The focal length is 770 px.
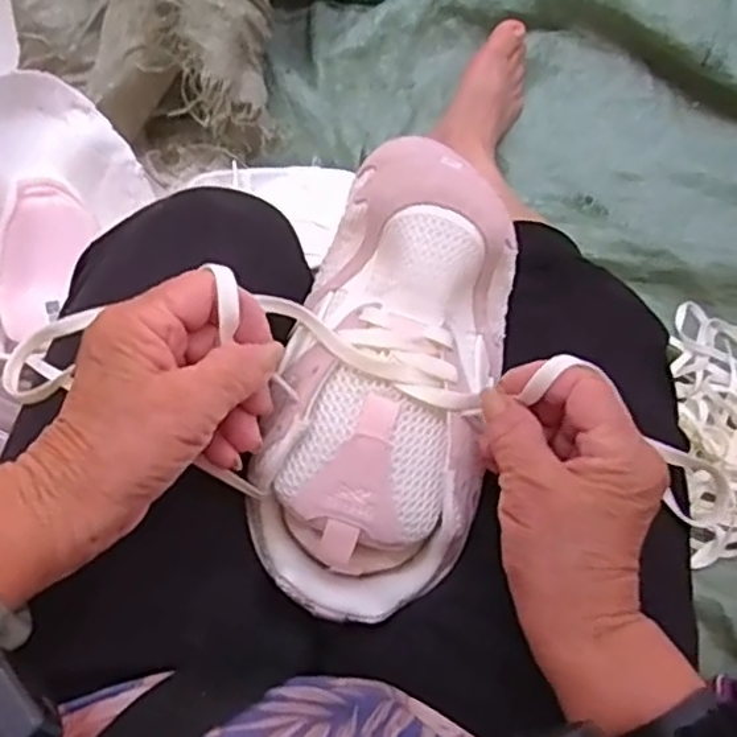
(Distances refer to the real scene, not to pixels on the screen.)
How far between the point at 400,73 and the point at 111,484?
63.8 centimetres

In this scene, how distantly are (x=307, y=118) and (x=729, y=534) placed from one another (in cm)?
56.2

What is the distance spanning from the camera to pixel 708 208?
75.9 centimetres

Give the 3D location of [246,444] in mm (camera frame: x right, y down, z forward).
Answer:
(-53, 33, 335)

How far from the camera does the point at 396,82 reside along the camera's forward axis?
795mm

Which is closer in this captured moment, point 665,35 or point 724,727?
point 724,727

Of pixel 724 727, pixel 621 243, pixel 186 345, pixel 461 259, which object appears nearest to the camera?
pixel 724 727

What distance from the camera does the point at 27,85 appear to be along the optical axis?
1.670 ft

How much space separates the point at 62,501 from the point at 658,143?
69.9cm

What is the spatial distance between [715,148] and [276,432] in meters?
0.63

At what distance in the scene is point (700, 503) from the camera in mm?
700

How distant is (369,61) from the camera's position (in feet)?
2.60

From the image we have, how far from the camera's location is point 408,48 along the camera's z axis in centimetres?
79.2

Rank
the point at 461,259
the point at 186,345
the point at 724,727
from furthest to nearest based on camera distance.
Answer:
the point at 461,259 > the point at 186,345 > the point at 724,727

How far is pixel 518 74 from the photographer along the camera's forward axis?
0.77m

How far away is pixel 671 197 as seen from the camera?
0.76 metres

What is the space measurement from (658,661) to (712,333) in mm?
525

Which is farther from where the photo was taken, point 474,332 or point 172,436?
point 474,332

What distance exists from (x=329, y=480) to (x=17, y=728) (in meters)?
0.15

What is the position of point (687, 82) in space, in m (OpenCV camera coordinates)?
(0.317, -0.284, 0.768)

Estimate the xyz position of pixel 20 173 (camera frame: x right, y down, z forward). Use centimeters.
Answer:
(-23.7, -13.3, 52.7)

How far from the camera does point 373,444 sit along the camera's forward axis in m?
0.34

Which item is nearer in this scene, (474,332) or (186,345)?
(186,345)
